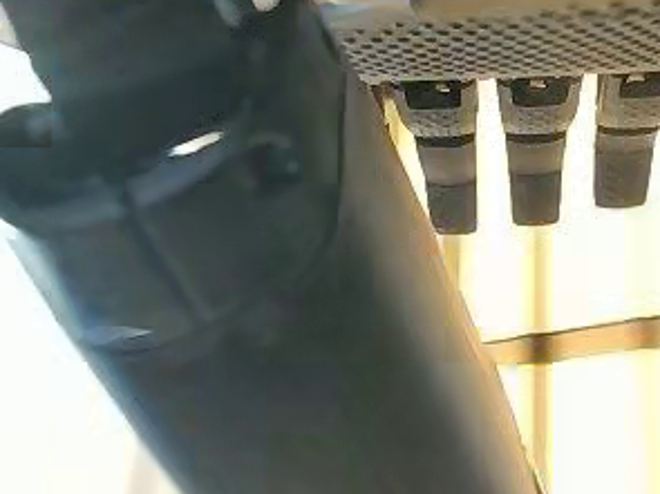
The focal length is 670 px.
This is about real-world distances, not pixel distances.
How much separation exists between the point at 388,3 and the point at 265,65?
0.049ft

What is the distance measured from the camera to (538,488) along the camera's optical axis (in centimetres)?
9.0

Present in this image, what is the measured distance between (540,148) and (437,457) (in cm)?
10.1

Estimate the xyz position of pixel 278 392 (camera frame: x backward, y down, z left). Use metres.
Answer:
(-0.062, 0.013, 0.005)

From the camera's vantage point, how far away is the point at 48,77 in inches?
2.28

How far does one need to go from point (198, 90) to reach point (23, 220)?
1.6 cm

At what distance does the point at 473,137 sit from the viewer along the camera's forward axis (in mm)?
152

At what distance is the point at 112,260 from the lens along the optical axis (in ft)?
0.184

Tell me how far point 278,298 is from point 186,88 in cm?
1.7

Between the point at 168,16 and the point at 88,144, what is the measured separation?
11mm

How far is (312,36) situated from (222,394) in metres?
0.031

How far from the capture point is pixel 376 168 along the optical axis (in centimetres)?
6.2

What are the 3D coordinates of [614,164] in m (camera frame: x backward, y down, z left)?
(-0.159, -0.021, -0.069)

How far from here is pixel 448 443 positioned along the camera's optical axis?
0.071 metres

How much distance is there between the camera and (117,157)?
55 millimetres

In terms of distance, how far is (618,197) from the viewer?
0.169 meters

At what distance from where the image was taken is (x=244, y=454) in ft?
0.216

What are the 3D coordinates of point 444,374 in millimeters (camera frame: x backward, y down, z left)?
(-69, 13, -12)
